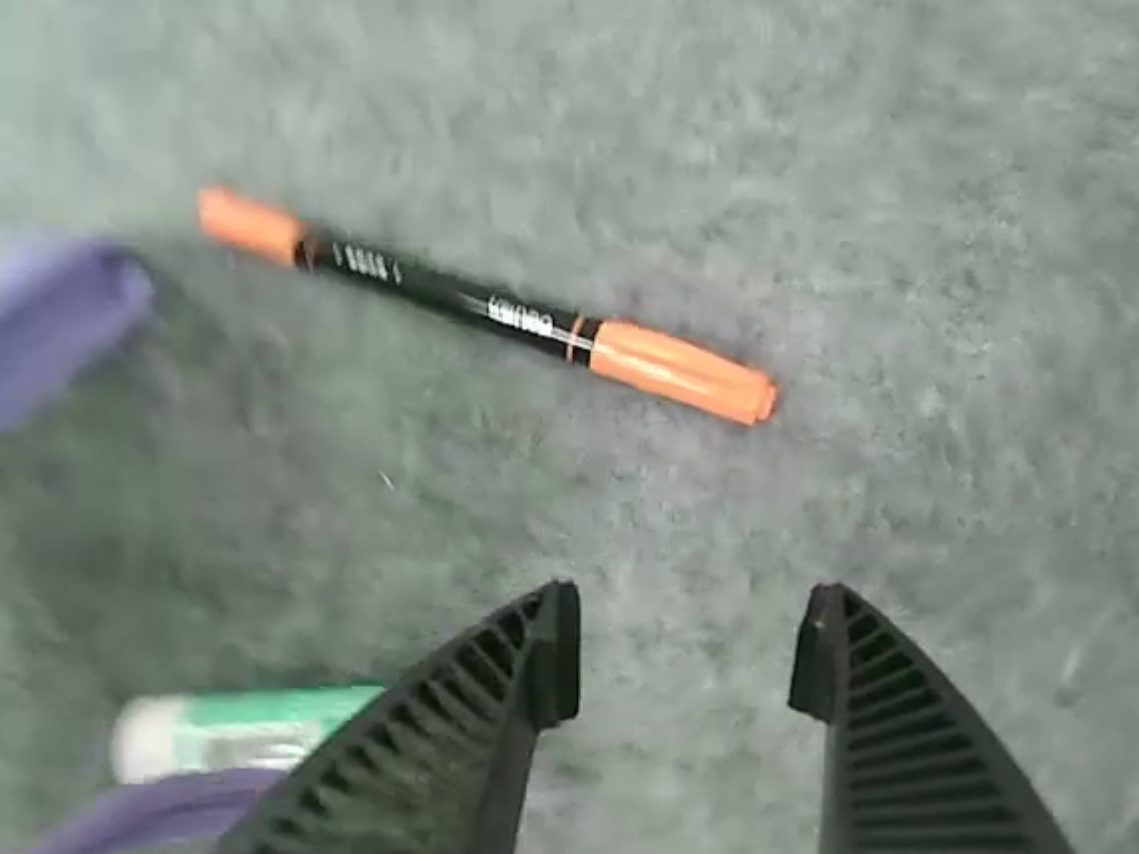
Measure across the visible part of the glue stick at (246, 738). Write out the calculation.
True span ≈ 1.5 cm
Opposite edges: (243, 692), (249, 766)
Span in pixels = √((249 − 243)² + (766 − 692)²) = 74 px
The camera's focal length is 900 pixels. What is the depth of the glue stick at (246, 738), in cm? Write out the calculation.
Distance from the camera = focal length × true span ÷ span in pixels = 900 × 1.5 ÷ 74 = 18.2 cm
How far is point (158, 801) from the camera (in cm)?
16.6
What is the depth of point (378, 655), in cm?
20.0
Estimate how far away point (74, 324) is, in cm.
20.0
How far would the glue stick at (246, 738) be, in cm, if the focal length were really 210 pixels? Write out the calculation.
Distance from the camera = focal length × true span ÷ span in pixels = 210 × 1.5 ÷ 74 = 4.3 cm
